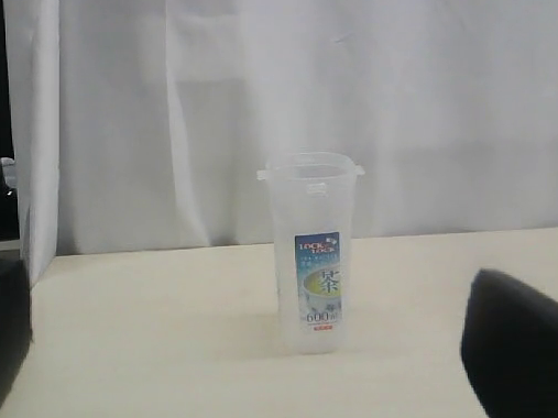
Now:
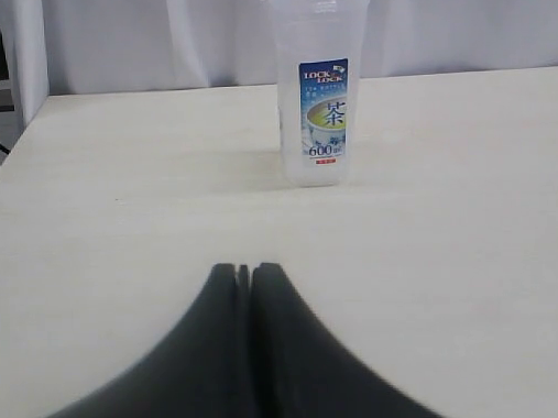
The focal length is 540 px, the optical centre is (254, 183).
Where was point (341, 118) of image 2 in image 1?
[336, 285]
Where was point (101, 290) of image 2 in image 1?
out of view
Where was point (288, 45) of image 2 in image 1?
[284, 219]
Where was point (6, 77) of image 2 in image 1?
[16, 237]
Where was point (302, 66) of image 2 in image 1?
[297, 238]
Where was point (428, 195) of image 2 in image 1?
[427, 364]
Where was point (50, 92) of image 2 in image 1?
[57, 253]
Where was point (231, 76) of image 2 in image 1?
[231, 234]
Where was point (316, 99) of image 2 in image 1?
[311, 268]
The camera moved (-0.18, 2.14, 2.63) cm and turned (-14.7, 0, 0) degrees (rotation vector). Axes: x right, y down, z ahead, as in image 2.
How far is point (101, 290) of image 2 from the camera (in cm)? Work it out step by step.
Same point in image 1: out of view, so can't triangulate
Depth ≈ 39.0 cm
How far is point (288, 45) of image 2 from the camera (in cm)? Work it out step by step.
Same point in image 1: (284, 219)
Lens distortion: small
With the camera's turn undone = (284, 219) rotated by (14.7, 0, 0) degrees = (284, 79)
Shift in y = 79 - 45 = 34 px
Pixels from centre = 79 - 183 = -104 px
Depth = (focal length × move down - pixels from centre × move ahead) / shift = (540 × 2.14 - (-104) × 2.63) / 34 = (1155.6 - (-273.52)) / 34 = 1429.12 / 34 = 42.0 cm
